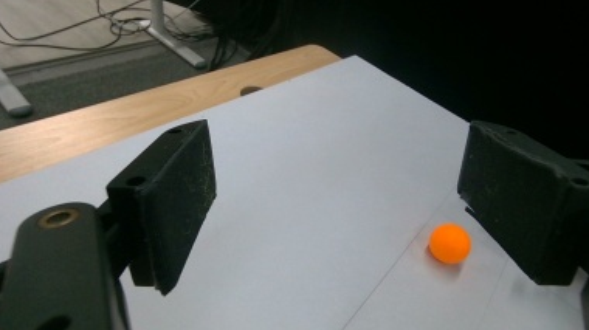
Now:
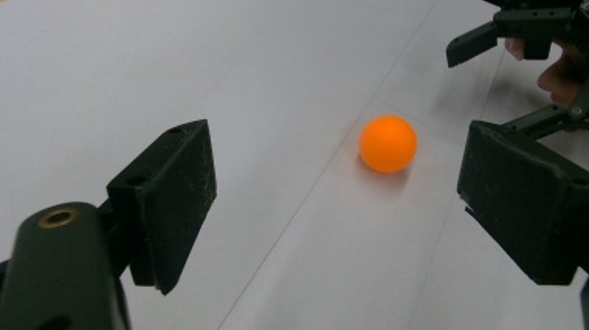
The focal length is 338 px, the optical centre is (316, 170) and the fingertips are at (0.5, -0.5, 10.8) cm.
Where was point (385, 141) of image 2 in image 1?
[448, 241]
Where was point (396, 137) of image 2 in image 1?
[456, 239]
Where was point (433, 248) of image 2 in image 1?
[478, 321]
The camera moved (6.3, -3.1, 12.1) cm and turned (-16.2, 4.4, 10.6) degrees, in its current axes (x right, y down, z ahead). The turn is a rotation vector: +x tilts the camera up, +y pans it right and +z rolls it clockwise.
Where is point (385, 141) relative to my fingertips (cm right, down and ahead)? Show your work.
Same point in image 1: (448, 241)
Lens distortion: small, but there's too little parallax to triangulate reliably
Depth ≈ 22.1 cm
Right of the camera = (x − centre x) × depth / focal length = (385 − 316) × 22.1 / 338 = 4.5 cm
Down from the camera = (y − centre y) × depth / focal length = (141 − 170) × 22.1 / 338 = -1.9 cm
Offset = (right, down, depth) − fingertips = (4.5, -1.9, 22.1) − (0.5, -0.5, 10.8) = (4.0, -1.4, 11.3) cm
Between the fingers? no
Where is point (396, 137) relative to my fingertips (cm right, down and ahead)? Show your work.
Same point in image 1: (456, 239)
Lens distortion: small, but there's too little parallax to triangulate reliably
Depth ≈ 22.2 cm
Right of the camera = (x − centre x) × depth / focal length = (396 − 316) × 22.2 / 338 = 5.3 cm
Down from the camera = (y − centre y) × depth / focal length = (137 − 170) × 22.2 / 338 = -2.2 cm
Offset = (right, down, depth) − fingertips = (5.3, -2.2, 22.2) − (0.5, -0.5, 10.8) = (4.8, -1.7, 11.4) cm
Between the fingers? no
